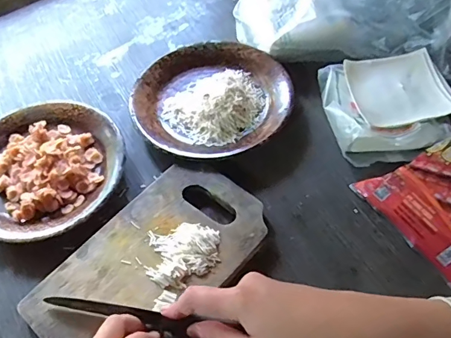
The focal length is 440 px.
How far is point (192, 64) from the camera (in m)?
0.508
